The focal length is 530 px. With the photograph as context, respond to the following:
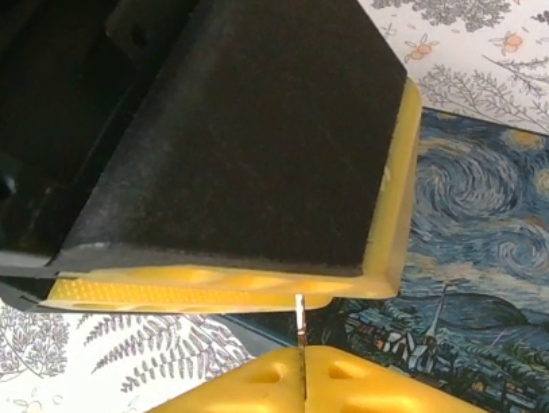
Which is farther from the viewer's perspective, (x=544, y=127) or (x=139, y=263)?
(x=544, y=127)

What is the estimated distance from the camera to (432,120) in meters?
0.24

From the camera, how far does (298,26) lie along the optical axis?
7.3cm

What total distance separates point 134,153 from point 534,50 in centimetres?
35.9

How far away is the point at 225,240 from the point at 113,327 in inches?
10.68

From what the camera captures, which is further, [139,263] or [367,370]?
[367,370]

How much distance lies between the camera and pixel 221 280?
0.07 meters

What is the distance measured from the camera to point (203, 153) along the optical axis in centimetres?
6.1

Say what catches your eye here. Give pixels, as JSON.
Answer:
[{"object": "key", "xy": [300, 321]}]

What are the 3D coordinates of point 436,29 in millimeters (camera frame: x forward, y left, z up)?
(379, -121, 132)

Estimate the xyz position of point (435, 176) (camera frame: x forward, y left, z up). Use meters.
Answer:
(0.224, -0.069, 0.013)

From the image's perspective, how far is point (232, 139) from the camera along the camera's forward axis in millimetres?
64

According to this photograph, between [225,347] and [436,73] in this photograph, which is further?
[436,73]

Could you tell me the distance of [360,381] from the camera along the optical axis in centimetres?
7.8

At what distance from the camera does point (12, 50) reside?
0.201 feet

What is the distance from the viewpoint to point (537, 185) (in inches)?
8.27
